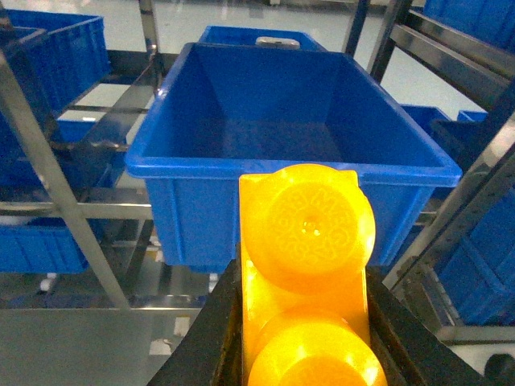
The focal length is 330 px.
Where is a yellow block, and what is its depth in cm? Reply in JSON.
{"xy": [310, 241], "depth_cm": 6.6}
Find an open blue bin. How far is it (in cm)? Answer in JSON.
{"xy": [282, 129], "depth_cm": 77.6}
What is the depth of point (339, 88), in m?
0.725
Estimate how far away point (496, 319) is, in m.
0.767
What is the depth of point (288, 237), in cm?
6.6
